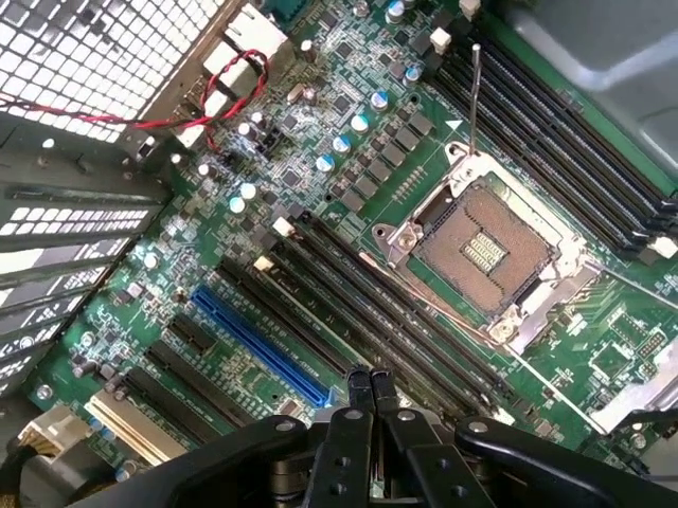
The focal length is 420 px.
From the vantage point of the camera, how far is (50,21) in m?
0.11

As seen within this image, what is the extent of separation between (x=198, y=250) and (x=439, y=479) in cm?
18.0

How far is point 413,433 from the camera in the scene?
0.326ft

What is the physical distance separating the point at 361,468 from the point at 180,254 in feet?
0.57

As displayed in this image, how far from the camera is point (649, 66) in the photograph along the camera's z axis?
16.7 centimetres

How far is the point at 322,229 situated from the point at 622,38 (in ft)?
0.49

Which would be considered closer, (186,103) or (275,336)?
(186,103)

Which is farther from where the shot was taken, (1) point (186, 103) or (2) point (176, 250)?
(2) point (176, 250)

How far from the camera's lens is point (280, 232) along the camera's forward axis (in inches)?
7.93

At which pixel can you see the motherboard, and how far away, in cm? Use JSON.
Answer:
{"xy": [349, 137], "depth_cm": 21.4}

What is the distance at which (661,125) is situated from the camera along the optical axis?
18.9 cm

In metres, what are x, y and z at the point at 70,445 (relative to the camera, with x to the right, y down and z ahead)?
(-0.142, 0.099, 0.218)

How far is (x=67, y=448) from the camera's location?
218 mm

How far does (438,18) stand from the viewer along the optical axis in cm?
20.3

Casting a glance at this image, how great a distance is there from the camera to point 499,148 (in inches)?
8.34

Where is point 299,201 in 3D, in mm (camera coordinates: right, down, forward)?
(-20, -30, 219)

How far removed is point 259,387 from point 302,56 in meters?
0.18
